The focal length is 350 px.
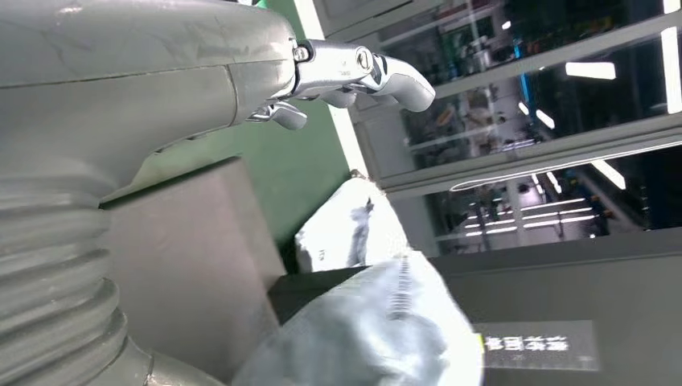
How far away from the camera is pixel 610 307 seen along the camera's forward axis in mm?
232

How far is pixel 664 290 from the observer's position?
0.714 feet

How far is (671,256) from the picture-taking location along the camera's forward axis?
0.693 ft
